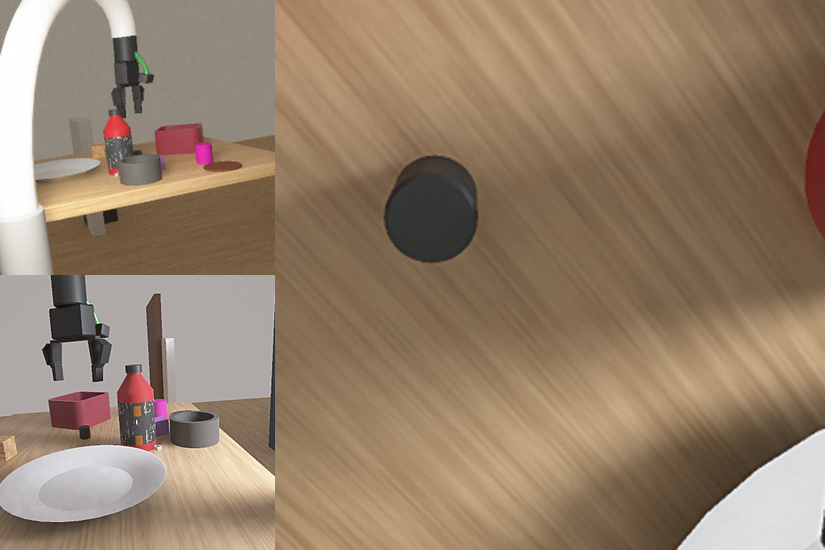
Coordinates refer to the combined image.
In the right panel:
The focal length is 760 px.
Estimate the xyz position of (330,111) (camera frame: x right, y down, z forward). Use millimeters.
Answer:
(-59, -44, 201)

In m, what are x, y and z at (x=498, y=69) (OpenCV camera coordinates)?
(-0.014, -0.055, 0.202)

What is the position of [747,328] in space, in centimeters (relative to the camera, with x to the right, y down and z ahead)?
(5.9, 1.6, 23.4)

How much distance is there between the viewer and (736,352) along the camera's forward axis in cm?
23.6

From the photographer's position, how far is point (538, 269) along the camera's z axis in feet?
0.727

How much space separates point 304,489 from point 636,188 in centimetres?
14.1

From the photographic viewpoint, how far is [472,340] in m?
0.227

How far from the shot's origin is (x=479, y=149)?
208mm

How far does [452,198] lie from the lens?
18.6 centimetres

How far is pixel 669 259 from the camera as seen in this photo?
8.84 inches

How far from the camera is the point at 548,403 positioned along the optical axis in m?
0.236

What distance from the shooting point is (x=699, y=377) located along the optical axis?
238mm

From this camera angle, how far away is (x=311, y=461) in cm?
23.5

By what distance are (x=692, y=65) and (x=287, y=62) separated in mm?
108
